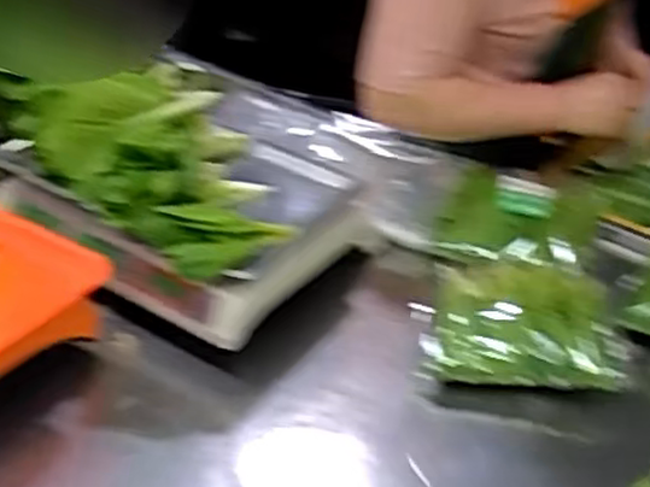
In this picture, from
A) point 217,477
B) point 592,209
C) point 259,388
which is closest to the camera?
point 217,477

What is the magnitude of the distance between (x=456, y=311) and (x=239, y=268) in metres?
0.247

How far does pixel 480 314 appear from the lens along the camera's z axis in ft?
2.916

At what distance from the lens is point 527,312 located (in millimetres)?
891

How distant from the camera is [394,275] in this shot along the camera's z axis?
3.508ft

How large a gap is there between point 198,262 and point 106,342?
0.512 ft

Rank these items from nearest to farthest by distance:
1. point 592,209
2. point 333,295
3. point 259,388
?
point 259,388
point 333,295
point 592,209

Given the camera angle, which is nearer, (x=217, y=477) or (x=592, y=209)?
(x=217, y=477)

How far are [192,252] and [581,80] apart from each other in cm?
57.1

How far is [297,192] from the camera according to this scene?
98.2 cm

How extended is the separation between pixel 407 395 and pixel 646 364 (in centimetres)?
31.3

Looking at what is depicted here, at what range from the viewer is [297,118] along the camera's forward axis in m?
1.370

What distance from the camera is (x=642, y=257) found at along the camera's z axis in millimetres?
1112

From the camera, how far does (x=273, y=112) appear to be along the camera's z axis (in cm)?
138.1

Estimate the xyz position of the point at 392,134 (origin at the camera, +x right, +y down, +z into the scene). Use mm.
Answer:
(103, -162, 1279)

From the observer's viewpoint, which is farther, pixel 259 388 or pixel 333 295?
pixel 333 295

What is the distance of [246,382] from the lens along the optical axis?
84.7cm

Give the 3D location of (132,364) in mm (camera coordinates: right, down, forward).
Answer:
(-195, 124, 862)

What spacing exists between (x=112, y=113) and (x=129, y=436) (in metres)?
0.346

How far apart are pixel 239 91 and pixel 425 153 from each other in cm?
34.3

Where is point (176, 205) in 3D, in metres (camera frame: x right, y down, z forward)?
(-0.141, -0.035, 0.818)

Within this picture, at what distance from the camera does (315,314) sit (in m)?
0.933

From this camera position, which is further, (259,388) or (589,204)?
(589,204)
